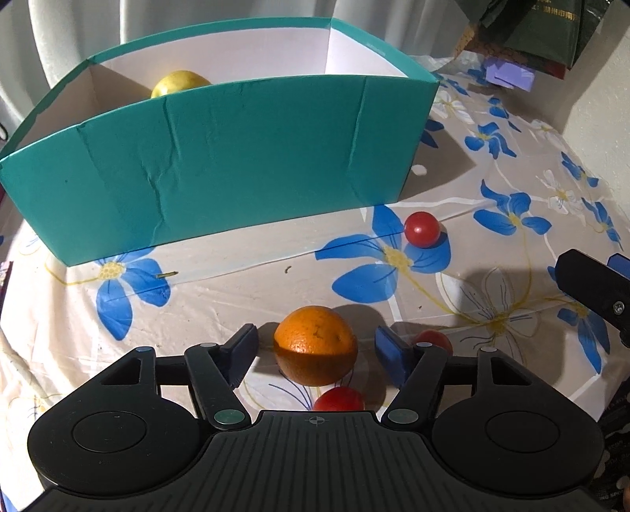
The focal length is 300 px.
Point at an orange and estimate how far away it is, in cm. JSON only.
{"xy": [315, 349], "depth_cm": 12.0}
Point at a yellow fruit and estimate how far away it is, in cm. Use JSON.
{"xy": [178, 80], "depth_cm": 23.3}
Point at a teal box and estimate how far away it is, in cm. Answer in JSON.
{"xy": [311, 118], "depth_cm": 14.6}
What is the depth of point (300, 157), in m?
0.168
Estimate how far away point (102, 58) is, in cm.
19.5
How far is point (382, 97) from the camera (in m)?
0.146
